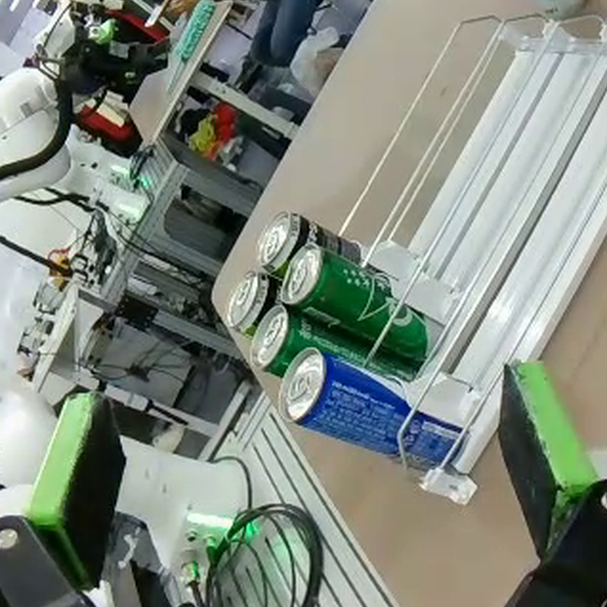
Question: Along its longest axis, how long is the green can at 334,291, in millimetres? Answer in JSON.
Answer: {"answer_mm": 128}

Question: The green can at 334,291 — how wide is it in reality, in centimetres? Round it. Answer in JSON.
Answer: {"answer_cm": 5}

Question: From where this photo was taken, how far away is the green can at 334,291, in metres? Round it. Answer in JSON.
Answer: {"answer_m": 0.51}

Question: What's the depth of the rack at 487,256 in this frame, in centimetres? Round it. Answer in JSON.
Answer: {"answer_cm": 57}

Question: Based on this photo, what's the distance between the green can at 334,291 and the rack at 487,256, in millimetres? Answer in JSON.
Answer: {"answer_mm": 142}

